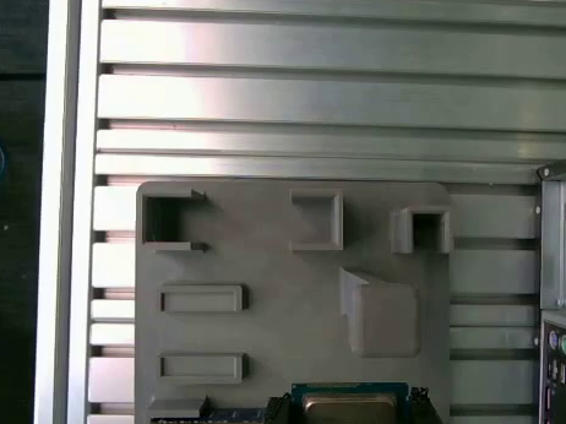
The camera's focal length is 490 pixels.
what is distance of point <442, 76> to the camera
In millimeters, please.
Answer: 347 mm
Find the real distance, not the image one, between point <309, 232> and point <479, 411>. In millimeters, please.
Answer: 177 mm
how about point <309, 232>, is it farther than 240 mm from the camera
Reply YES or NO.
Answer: YES
